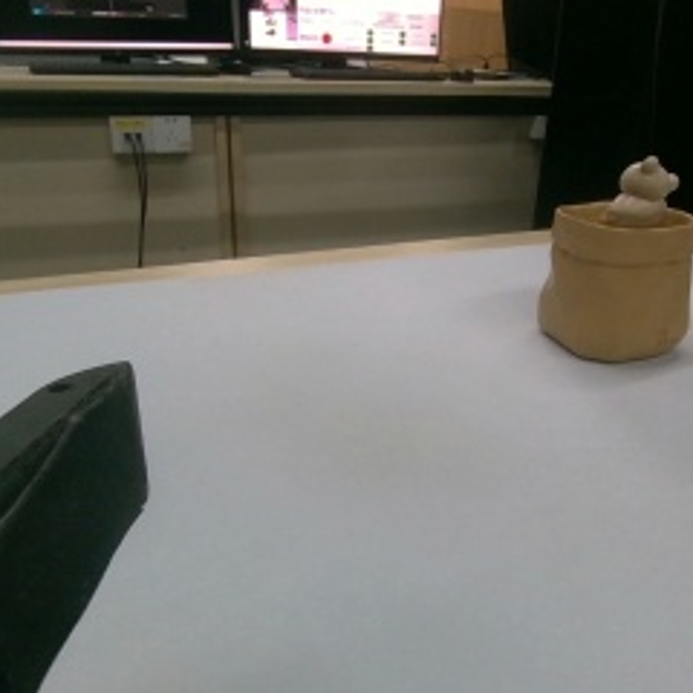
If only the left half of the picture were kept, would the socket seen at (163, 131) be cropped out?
No.

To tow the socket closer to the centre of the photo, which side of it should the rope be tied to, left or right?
Right.

